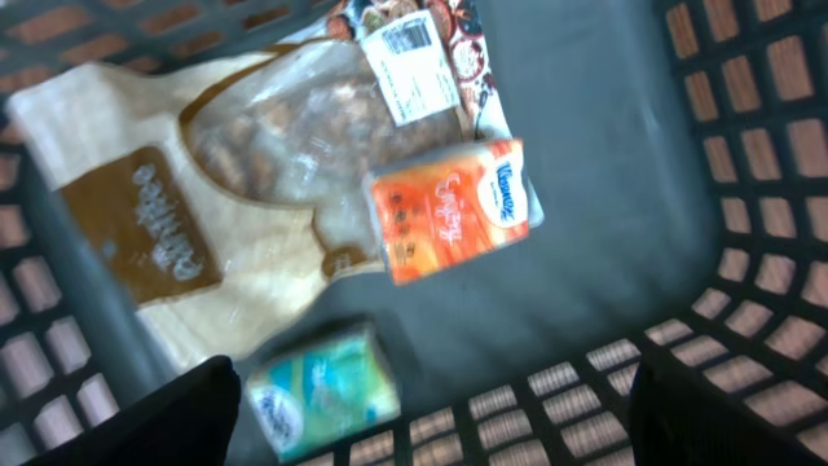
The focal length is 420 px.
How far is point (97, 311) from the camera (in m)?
0.235
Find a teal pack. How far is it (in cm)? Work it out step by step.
Location: (324, 390)
Edges: (258, 420), (384, 368)
Apparent size = √((384 − 258)² + (420 − 368)²) = 136 px
Actual size ≈ 7.5 cm
Depth = focal length × actual size ÷ apparent size = 420 × 7.5 ÷ 136 = 23.2 cm
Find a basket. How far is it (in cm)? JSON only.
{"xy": [663, 91], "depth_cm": 24.0}
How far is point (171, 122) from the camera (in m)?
0.193
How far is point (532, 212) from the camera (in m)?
0.227
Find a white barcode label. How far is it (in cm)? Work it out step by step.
Location: (404, 47)
Edges: (380, 81), (445, 55)
Apparent size = √((445 − 380)² + (81 − 55)²) = 70 px
Actual size ≈ 3.6 cm
Depth = focal length × actual size ÷ apparent size = 420 × 3.6 ÷ 70 = 21.6 cm
